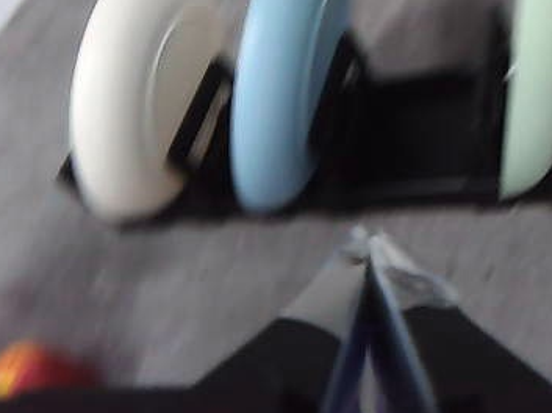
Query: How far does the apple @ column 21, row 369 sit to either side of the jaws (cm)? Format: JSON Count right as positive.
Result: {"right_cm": -21.3}
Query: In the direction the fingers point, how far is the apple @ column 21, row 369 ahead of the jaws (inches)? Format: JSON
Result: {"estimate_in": 9.2}
